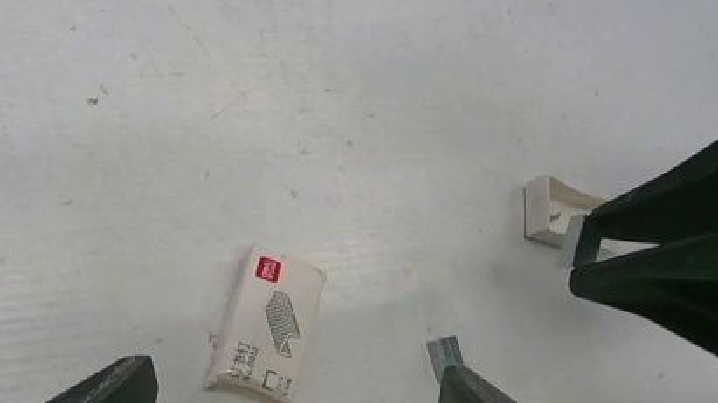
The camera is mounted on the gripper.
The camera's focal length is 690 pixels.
- How far is the small staple box @ (264,327) from the end of the gripper fingers? Tell me briefly.
- Estimated at 9.5cm.
